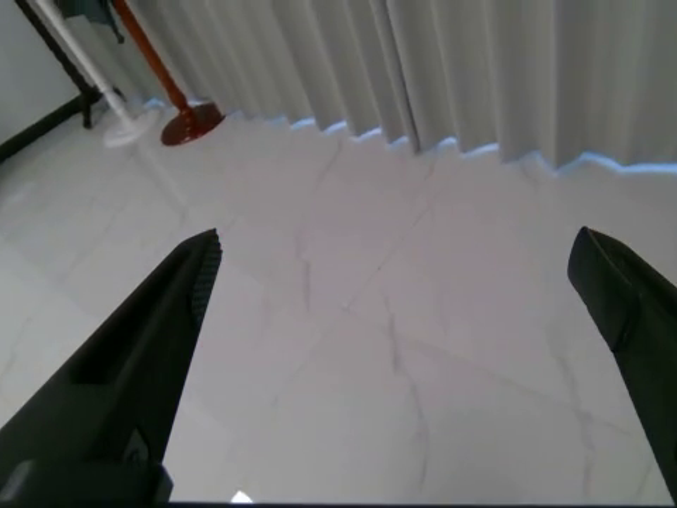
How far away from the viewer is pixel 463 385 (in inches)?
42.90

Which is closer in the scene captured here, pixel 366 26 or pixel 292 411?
pixel 292 411

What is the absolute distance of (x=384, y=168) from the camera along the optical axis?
1.79 meters

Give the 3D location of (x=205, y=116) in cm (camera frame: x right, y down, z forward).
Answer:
(-75.3, -78.5, 263.9)

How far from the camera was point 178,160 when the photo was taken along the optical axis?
7.988ft

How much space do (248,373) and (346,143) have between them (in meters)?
1.12

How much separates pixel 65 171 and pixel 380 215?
7.217 ft

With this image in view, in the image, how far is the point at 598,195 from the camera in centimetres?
135.1

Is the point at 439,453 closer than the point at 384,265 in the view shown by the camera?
Yes

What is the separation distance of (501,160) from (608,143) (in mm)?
344

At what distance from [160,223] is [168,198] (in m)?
0.19

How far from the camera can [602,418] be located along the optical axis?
0.94 m

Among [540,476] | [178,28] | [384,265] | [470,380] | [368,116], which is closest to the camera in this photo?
[540,476]

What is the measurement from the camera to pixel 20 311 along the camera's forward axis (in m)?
1.94

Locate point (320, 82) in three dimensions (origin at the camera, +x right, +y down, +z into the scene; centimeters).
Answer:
(-7.0, -73.0, 195.0)

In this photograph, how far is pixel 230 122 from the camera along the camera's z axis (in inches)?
100.16

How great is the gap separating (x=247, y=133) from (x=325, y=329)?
1.41 m

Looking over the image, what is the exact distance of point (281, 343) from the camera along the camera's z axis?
4.477 ft

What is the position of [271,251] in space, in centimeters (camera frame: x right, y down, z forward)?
(-23.7, -0.7, 166.9)

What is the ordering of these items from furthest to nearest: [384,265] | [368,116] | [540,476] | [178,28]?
1. [178,28]
2. [368,116]
3. [384,265]
4. [540,476]

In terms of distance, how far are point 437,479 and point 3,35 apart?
371.3 centimetres

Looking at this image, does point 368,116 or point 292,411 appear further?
point 368,116

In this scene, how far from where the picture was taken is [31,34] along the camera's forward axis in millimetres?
3149
